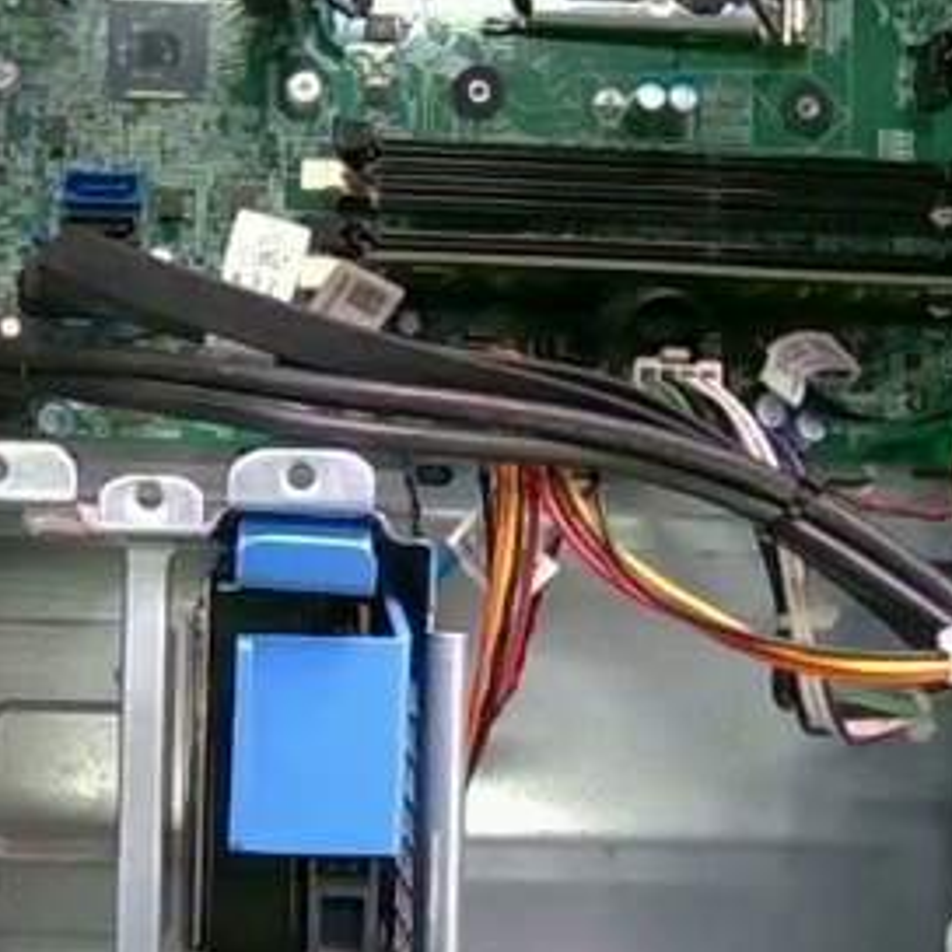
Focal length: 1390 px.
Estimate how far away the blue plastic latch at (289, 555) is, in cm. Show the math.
True span ≈ 1.6 cm
Edges: (236, 552), (376, 561)
Span in the image = √((376 - 236)² + (561 - 552)²) = 140 px
Distance = focal length × true span / span in the image = 1390 × 1.6 / 140 = 15.9 cm
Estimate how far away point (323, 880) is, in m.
0.170
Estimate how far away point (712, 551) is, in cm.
32.6
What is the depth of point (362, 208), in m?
0.301
